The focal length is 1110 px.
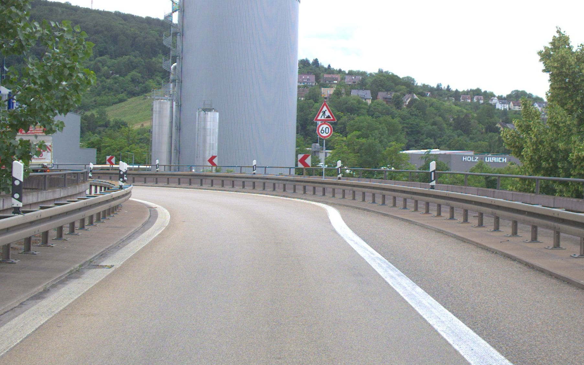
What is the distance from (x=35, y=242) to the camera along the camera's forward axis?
50.8 feet

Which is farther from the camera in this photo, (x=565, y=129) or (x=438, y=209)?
(x=565, y=129)

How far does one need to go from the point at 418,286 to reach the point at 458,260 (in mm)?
3397

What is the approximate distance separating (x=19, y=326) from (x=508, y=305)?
196 inches

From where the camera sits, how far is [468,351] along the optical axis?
349 inches

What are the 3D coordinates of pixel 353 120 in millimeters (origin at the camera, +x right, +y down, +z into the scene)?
(2256, -2261, 40674)

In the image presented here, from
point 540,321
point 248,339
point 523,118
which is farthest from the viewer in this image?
point 523,118

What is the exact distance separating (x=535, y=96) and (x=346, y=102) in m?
9.41

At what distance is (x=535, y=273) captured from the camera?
572 inches

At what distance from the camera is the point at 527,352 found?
883 centimetres

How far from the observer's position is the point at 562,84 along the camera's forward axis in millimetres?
30589

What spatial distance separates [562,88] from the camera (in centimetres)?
3071

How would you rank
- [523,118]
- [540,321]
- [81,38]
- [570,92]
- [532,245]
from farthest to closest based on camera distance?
1. [523,118]
2. [570,92]
3. [532,245]
4. [81,38]
5. [540,321]

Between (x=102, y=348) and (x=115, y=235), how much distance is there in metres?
11.8

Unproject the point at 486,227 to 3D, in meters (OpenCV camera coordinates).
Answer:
(3.98, 0.91, 22.74)

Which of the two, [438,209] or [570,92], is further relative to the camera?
[570,92]

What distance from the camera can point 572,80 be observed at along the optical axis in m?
30.5

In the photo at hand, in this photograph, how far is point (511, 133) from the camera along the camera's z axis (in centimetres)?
3314

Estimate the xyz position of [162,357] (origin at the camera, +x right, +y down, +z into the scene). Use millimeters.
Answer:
(-988, 1326, 8472)

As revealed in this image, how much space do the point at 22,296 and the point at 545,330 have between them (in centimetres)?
527

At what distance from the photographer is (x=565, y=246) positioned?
55.3ft

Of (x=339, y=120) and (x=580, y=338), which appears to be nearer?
(x=580, y=338)

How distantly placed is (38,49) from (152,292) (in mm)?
5451
